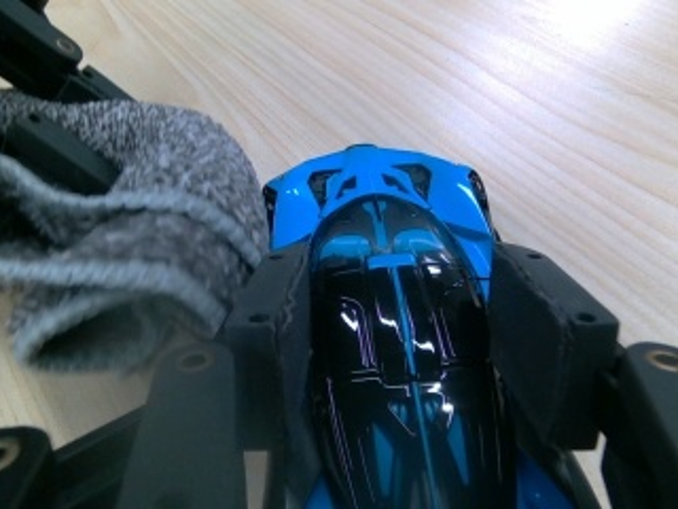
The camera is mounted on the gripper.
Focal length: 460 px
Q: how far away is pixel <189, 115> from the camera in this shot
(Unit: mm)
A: 119 millimetres
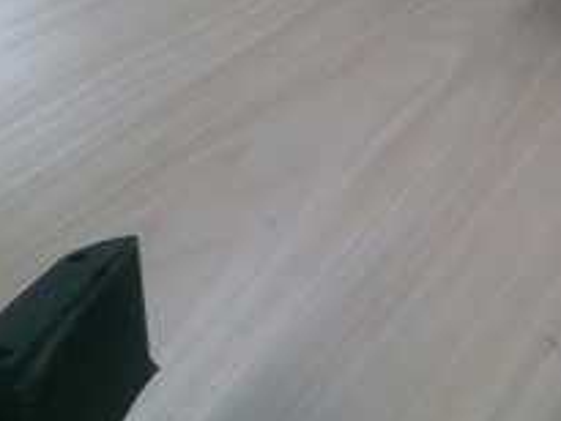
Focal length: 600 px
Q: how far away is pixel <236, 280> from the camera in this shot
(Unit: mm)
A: 165 millimetres
